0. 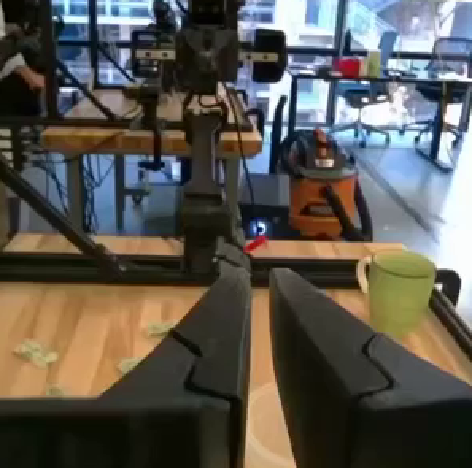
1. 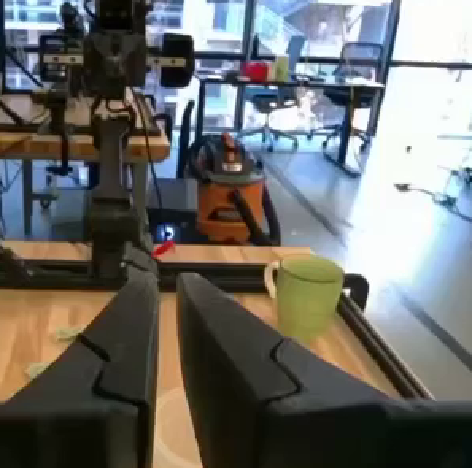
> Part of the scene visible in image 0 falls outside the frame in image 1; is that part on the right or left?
Left
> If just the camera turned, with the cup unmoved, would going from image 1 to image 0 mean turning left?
Yes
